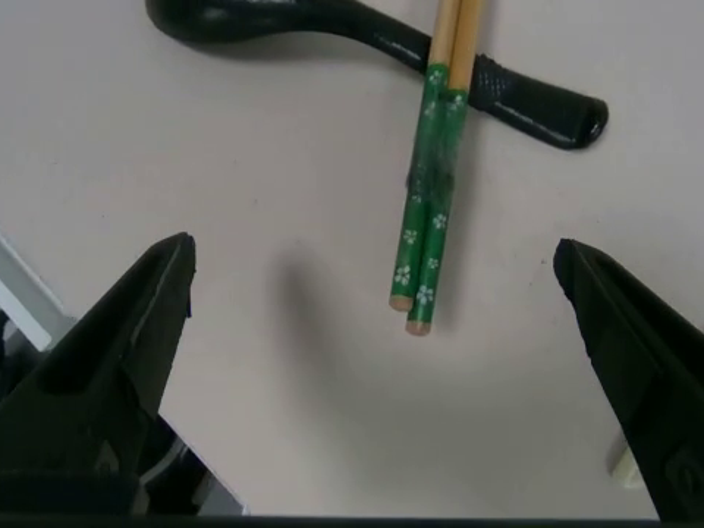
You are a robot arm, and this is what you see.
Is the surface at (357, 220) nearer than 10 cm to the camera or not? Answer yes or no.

no

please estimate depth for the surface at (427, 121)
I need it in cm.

around 16.1 cm

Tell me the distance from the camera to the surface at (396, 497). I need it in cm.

around 17.1 cm

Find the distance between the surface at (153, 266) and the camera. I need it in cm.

around 10.3 cm

